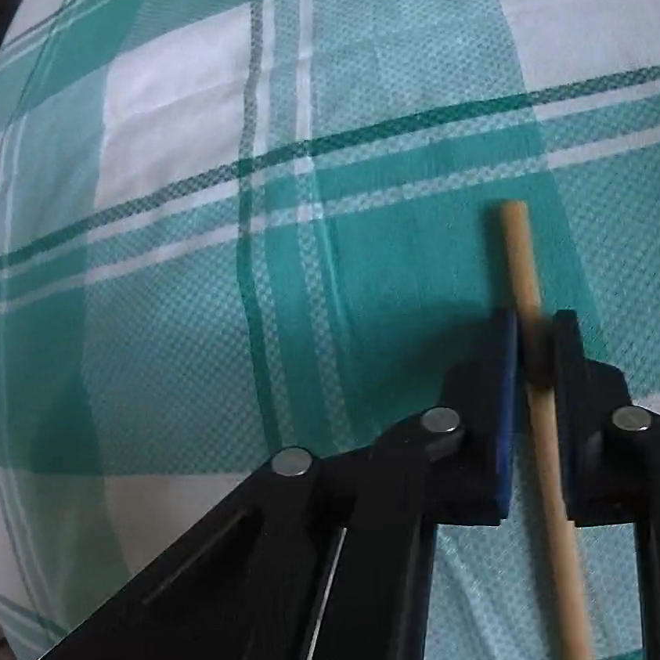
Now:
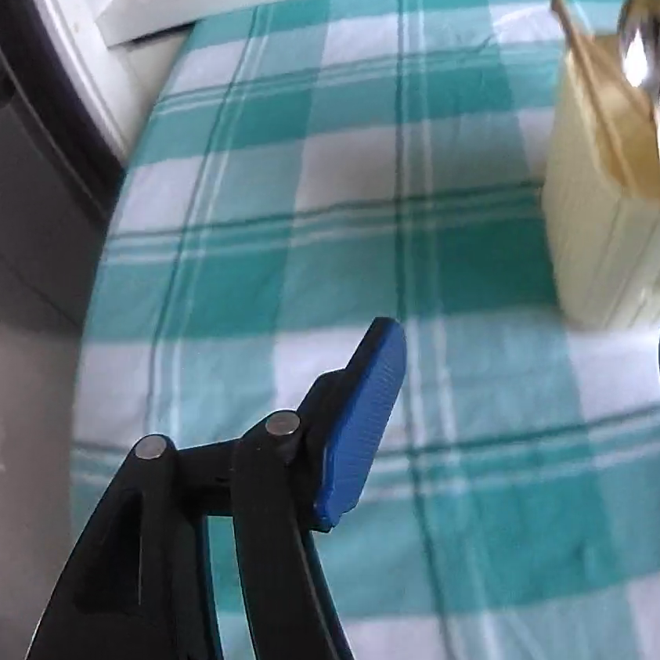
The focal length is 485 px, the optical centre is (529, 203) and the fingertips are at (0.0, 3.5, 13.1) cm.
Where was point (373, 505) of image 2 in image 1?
[177, 263]
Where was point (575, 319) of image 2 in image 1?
out of view
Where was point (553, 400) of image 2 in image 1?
[474, 63]
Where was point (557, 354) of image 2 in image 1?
[480, 4]
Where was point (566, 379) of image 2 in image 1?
[494, 33]
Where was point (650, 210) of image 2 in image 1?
out of view
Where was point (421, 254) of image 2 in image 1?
out of view
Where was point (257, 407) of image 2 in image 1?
[83, 159]
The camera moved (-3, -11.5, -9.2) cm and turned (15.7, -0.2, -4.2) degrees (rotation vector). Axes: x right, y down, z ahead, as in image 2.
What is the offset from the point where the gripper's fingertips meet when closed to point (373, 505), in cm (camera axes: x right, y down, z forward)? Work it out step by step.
Same point in image 1: (177, 263)
Lens distortion: large, but it mostly cancels out here
With the camera's turn undone = (177, 263) rotated by (-15.7, 0.2, 4.2) degrees = (147, 377)
Shift in x = 147 - 373 = -226 px
Pixels from centre = 147 - 529 = -382 px
Depth = (focal length * move right - pixels from centre * move ahead) / shift = (485 * (-3) - (-382) * (-9.2)) / (-226) = (-1455 - 3514.4) / (-226) = -4969.4 / (-226) = 22.0 cm
Right of the camera ~ -8.6 cm
Down from the camera ~ 16.7 cm
Offset = (right, down, depth) - fingertips = (-8.6, 16.7, 22.0) - (0.0, 3.5, 13.1) = (-8.6, 13.2, 8.9) cm
Between the fingers? no
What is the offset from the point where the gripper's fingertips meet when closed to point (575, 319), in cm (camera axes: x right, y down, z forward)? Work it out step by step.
Same point in image 1: out of view, so can't triangulate
Depth by eye ~ 28.0 cm
Right of the camera ~ 2.7 cm
Down from the camera ~ 6.9 cm
Offset = (right, down, depth) - fingertips = (2.7, 6.9, 28.0) - (0.0, 3.5, 13.1) = (2.7, 3.4, 14.9) cm
Between the fingers? no
